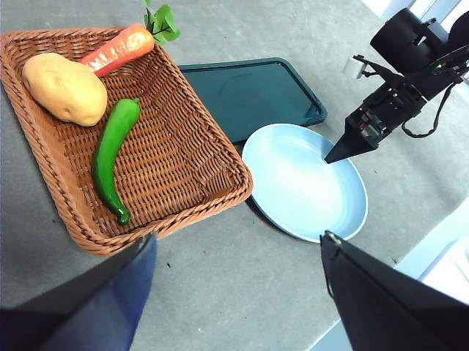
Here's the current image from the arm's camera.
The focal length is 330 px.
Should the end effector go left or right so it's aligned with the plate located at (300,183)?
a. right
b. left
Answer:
a.
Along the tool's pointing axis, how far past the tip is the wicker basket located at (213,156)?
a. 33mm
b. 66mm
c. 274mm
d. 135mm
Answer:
c.
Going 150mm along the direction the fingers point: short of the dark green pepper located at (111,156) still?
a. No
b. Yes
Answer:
b.
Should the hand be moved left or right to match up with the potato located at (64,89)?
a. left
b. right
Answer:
a.
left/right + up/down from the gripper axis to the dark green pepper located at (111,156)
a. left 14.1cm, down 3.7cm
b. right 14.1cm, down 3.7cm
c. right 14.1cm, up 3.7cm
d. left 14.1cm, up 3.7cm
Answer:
a.
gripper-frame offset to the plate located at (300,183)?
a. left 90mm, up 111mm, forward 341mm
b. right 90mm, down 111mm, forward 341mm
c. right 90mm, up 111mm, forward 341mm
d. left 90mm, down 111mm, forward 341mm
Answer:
b.
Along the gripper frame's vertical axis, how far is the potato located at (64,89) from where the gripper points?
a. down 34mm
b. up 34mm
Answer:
b.
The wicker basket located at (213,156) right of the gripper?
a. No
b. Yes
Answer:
a.
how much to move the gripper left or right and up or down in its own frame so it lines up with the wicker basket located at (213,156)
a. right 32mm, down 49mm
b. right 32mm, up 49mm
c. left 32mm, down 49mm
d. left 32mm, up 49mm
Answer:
c.
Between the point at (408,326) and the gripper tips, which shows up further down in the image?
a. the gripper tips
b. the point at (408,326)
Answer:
b.
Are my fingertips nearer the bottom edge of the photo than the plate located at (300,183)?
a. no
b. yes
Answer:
b.
